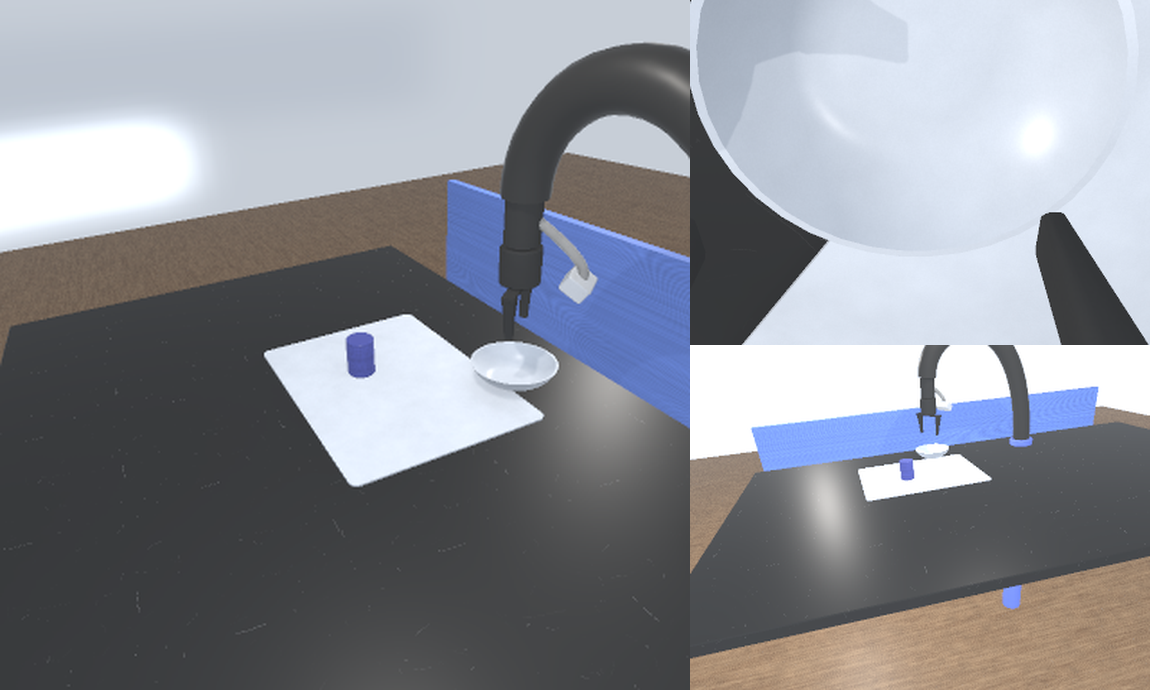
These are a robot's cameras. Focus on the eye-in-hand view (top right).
**Question:** Determine whether the bowl at pixel (913,75) is positioned at a distance of less than 10 cm from the camera.
A) Yes
B) No
**Answer:** B) No

**Question:** Which is farther away in this picture, the spot at pixel (1137,217) or the spot at pixel (1017,24)?
A) the spot at pixel (1137,217)
B) the spot at pixel (1017,24)
**Answer:** A) the spot at pixel (1137,217)

**Question:** Estimate the camera's range to the spot at pixel (1141,5).
A) 16.5 cm
B) 7.6 cm
C) 3.5 cm
D) 1.6 cm
**Answer:** A) 16.5 cm

**Question:** is the spot at pixel (951,326) more distant from the lens than the spot at pixel (954,154)
A) No
B) Yes
**Answer:** B) Yes

**Question:** Under 30 cm from the camera, the spot at pixel (732,268)?
A) Yes
B) No
**Answer:** A) Yes

**Question:** The spot at pixel (754,132) — depth?
A) 17.1 cm
B) 9.8 cm
**Answer:** A) 17.1 cm

